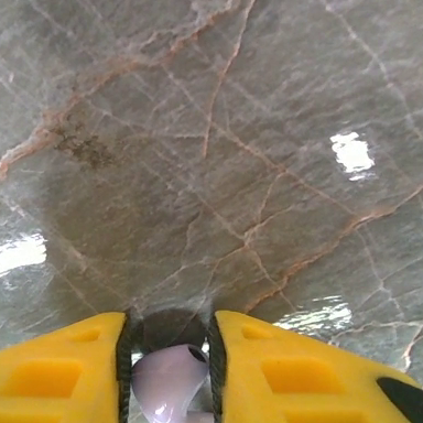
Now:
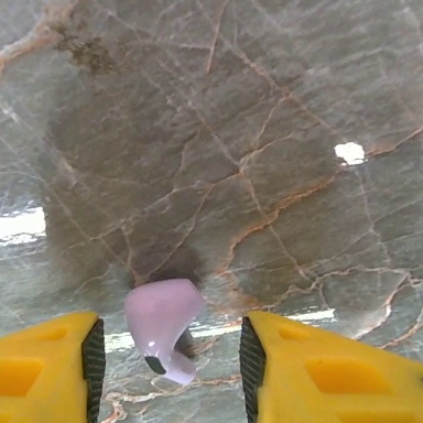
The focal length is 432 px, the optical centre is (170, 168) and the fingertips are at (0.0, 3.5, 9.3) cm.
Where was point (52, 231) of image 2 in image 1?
[67, 314]
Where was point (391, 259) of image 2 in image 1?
[404, 313]
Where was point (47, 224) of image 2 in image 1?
[62, 308]
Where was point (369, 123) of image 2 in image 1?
[367, 190]
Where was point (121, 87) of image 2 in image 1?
[122, 178]
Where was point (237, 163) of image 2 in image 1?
[241, 237]
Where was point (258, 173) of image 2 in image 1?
[263, 245]
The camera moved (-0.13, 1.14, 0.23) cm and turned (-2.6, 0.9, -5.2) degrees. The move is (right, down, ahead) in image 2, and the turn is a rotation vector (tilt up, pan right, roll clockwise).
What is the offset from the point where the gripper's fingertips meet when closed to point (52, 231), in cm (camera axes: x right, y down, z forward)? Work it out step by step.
In image 1: (67, 314)
Lens distortion: small
With the camera's turn undone = (67, 314) rotated by (2.6, -0.9, 5.2) degrees = (49, 283)
Shift in y = 283 − 231 = 52 px
Pixels from centre = 283 − 168 = 115 px
Depth = (focal length × move down − pixels from centre × move ahead) / shift = (432 × 1.14 − 115 × 0.23) / 52 = (492.48 − 26.45) / 52 = 466.03 / 52 = 9.0 cm
Right of the camera = (x − centre x) × depth / focal length = (52 − 170) × 9.0 / 432 = -2.5 cm
Down from the camera = (y − centre y) × depth / focal length = (231 − 168) × 9.0 / 432 = 1.3 cm
From the fingertips = (right, down, depth) − fingertips = (-2.5, 1.3, 9.0) − (0.0, 3.5, 9.3) = (-2.5, -2.2, -0.3) cm
Between the fingers? no
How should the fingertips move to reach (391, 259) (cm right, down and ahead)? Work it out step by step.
In image 1: (404, 313)
Lens distortion: small
With the camera's turn undone = (404, 313) rotated by (2.6, -0.9, 5.2) degrees = (379, 310)
Shift in y = 310 − 259 = 51 px
Pixels from centre = 310 − 168 = 142 px
Depth = (focal length × move down − pixels from centre × move ahead) / shift = (432 × 1.14 − 142 × 0.23) / 51 = (492.48 − 32.66) / 51 = 459.82 / 51 = 9.0 cm
Right of the camera = (x − centre x) × depth / focal length = (391 − 170) × 9.0 / 432 = 4.6 cm
Down from the camera = (y − centre y) × depth / focal length = (259 − 168) × 9.0 / 432 = 1.9 cm
From the fingertips = (right, down, depth) − fingertips = (4.6, 1.9, 9.0) − (0.0, 3.5, 9.3) = (4.6, -1.6, -0.3) cm
Between the fingers? maybe
